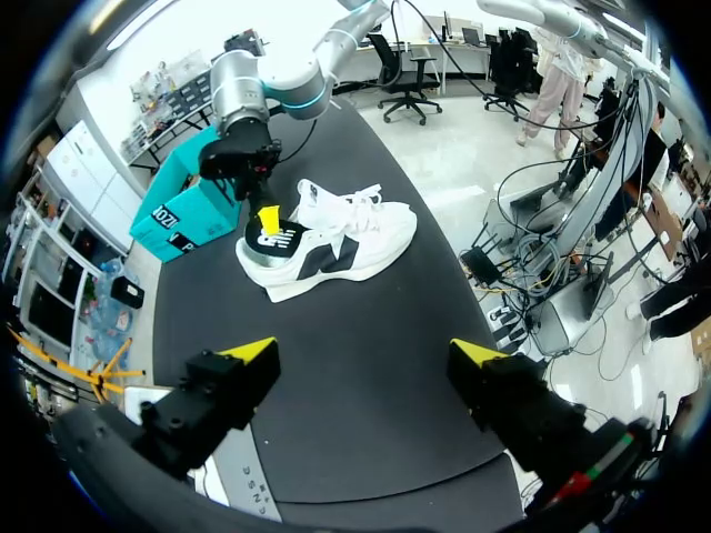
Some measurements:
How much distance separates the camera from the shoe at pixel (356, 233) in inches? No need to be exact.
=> 13 inches.
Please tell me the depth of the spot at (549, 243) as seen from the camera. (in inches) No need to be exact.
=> 31 inches.
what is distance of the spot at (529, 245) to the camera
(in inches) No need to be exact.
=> 36 inches.
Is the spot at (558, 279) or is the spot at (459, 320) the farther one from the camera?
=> The spot at (558, 279).
